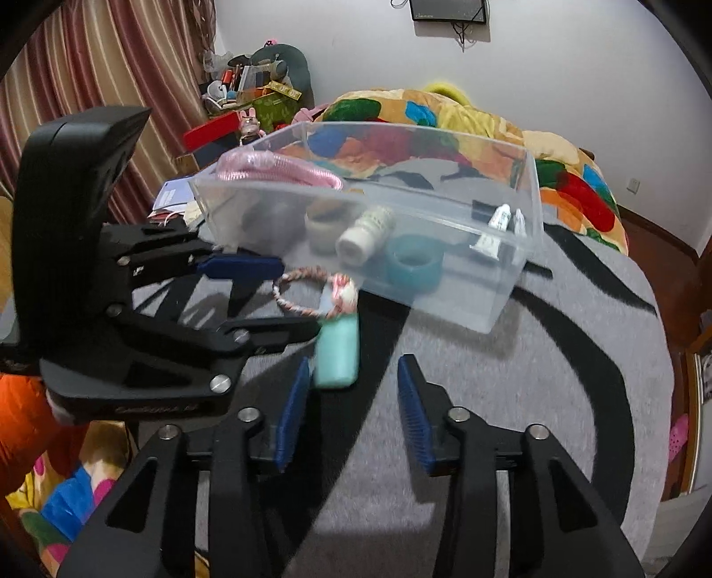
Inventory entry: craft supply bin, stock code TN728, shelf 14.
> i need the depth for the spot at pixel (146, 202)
About 132.6 cm.
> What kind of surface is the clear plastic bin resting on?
A grey cloth with black stripes
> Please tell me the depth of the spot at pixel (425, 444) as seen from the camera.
Its depth is about 6.8 cm.
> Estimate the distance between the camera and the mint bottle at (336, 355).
Around 13.7 cm.
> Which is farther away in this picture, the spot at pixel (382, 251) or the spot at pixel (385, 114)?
The spot at pixel (385, 114) is farther.
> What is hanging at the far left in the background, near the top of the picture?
It is a striped curtain.
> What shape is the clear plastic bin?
Rectangular, with an open top
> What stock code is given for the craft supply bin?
The stock code is TN728.
